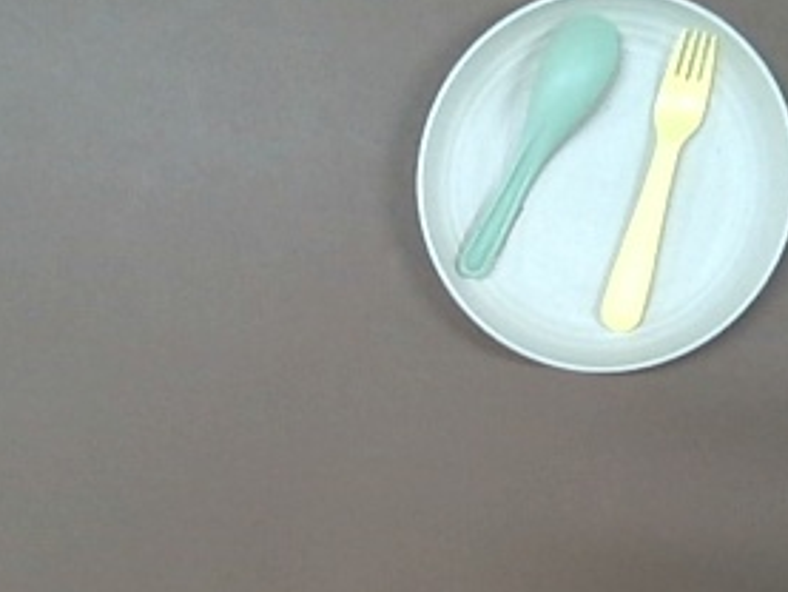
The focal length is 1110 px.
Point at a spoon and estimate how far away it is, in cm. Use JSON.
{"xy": [581, 58], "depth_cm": 55.5}
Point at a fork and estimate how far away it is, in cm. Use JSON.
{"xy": [687, 81], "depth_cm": 55.7}
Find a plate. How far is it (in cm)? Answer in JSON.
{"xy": [738, 172], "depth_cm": 56.6}
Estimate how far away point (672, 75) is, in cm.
55.7
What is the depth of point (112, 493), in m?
0.614
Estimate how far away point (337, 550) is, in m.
0.614
